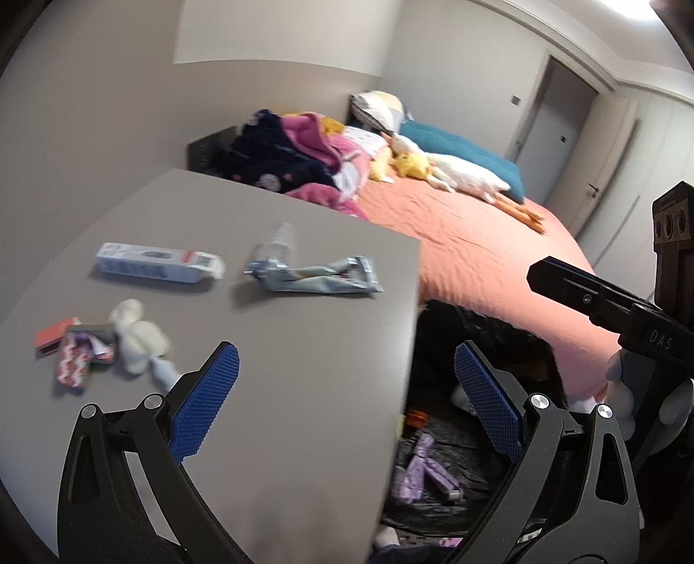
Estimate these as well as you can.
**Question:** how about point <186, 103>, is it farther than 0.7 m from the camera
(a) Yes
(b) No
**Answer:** (b) No

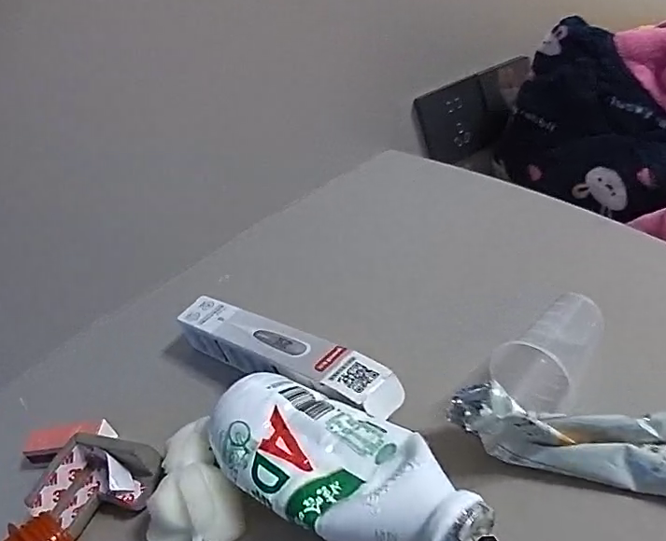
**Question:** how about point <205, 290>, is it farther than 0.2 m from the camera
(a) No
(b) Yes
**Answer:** (b) Yes

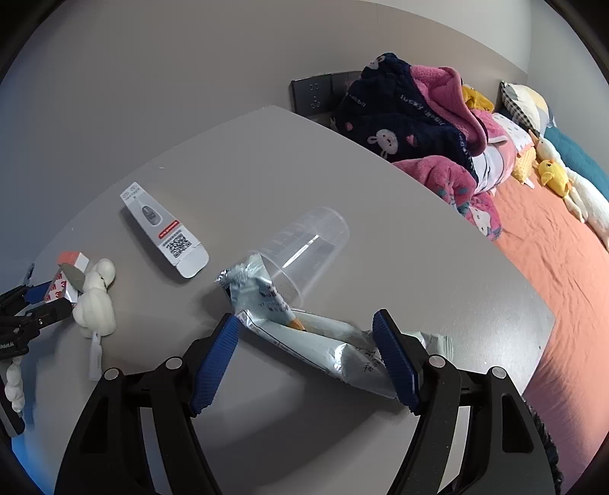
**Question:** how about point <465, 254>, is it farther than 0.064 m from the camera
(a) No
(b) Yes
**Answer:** (b) Yes

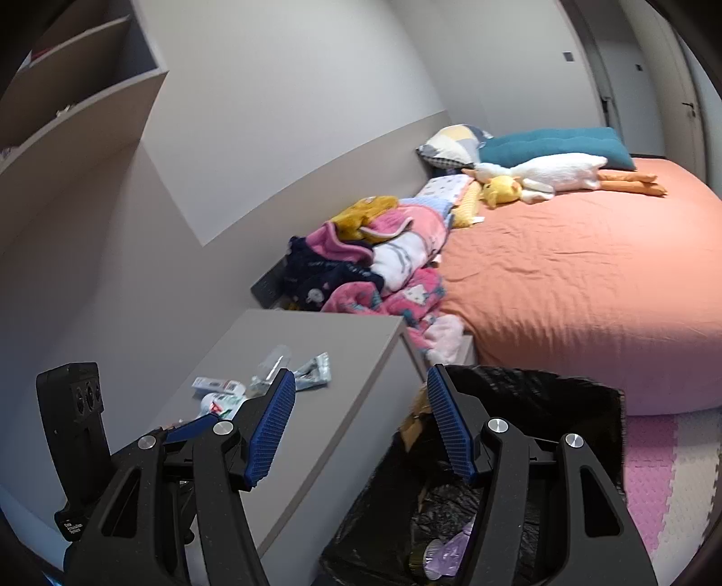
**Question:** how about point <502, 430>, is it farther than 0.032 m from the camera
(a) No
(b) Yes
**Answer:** (b) Yes

